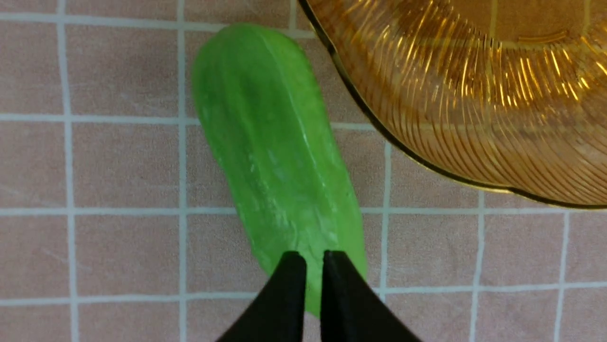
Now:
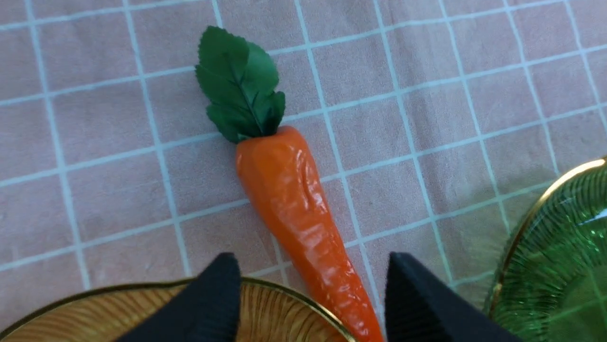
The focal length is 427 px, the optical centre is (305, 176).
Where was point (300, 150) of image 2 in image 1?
out of view
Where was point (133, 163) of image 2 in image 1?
out of view
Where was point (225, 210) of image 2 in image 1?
out of view
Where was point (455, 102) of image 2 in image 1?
out of view
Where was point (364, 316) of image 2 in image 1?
out of view
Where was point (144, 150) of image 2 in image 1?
out of view
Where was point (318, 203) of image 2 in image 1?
out of view
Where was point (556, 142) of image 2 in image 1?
out of view
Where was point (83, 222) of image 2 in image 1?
out of view
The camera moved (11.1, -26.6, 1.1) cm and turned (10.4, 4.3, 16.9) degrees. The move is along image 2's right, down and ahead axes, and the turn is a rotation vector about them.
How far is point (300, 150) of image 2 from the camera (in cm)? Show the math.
In image 1: out of view, so can't triangulate
Depth ~ 22.3 cm
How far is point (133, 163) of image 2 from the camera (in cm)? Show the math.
In image 1: out of view, so can't triangulate
Depth ~ 23.8 cm
